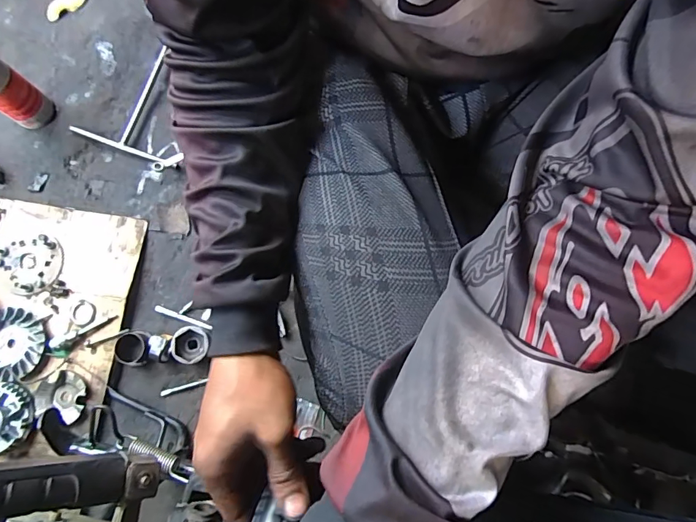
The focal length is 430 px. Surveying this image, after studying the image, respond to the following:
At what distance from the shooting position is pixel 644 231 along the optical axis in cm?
21.8

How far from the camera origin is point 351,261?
1.044 ft

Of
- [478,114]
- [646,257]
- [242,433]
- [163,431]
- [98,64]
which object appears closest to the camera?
[646,257]

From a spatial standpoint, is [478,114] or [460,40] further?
[478,114]

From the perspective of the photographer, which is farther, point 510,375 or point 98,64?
point 98,64

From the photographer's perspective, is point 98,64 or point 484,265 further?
point 98,64

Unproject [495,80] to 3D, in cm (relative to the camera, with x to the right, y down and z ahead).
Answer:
(12.7, -15.6, 38.1)

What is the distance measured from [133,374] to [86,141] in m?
0.397

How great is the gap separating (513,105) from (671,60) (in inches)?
8.67

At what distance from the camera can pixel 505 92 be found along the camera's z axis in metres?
0.398

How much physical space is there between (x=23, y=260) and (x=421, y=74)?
0.661 meters

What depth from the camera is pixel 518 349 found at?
218mm

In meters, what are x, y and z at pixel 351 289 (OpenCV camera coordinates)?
(0.002, 0.021, 0.316)

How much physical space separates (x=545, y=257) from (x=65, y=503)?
335 millimetres

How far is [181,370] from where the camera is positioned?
0.651 meters

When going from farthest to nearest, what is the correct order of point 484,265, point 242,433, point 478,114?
point 478,114, point 242,433, point 484,265

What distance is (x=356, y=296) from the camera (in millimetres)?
314

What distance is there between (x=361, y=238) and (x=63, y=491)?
261 mm

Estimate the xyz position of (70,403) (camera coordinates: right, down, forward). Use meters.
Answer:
(-0.412, 0.211, 0.622)

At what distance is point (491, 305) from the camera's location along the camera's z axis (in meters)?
0.243

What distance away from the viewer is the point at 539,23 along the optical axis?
1.001ft

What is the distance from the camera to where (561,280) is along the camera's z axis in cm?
22.8

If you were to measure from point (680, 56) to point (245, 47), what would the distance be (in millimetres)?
260
